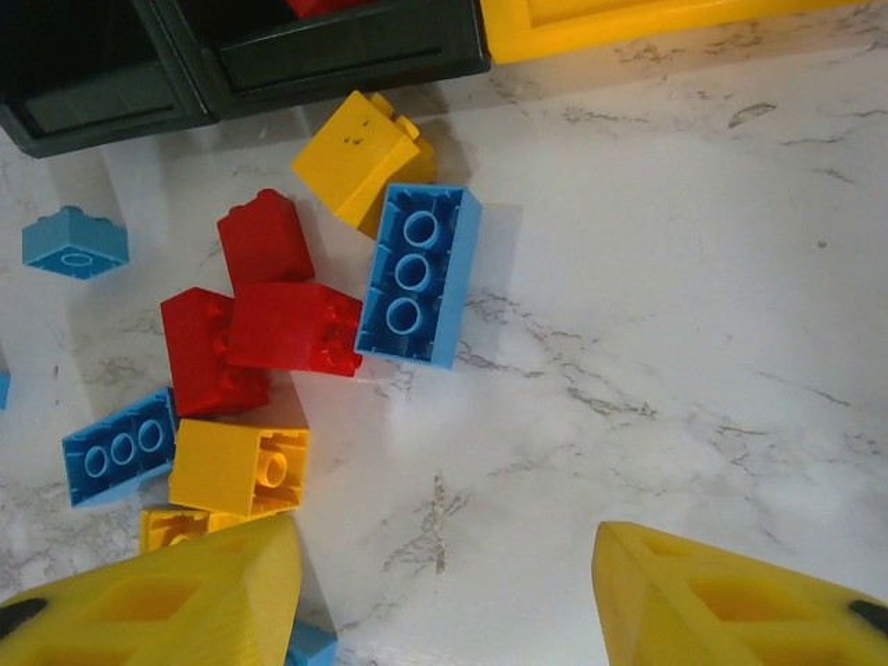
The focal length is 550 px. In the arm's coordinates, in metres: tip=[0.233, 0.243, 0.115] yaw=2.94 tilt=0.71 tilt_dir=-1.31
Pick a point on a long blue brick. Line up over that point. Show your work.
Long blue brick: pixel (416, 275)
Spot straight below the gripper: (556, 498)
Offset right in the picture ≈ -0.045 m
Offset up in the picture ≈ 0.079 m
Picture right, in the arm's axes = (cos(yaw), sin(yaw)) = (cos(2.94), sin(2.94)) = (-0.980, 0.200)
Picture up, in the arm's axes = (-sin(yaw), cos(yaw)) = (-0.200, -0.980)
Move = offset right × picture right + offset up × picture up = -0.045 × (-0.980, 0.200) + 0.079 × (-0.200, -0.980) = (0.028, -0.086) m
Goal = tip + move = (0.233, 0.243) + (0.028, -0.086) = (0.261, 0.157) m
Distance to move = √(0.028² + (-0.086)²) = 0.090 m
Lined up before moving (within 0.02 m)? 0.090 ≥ 0.02, so no
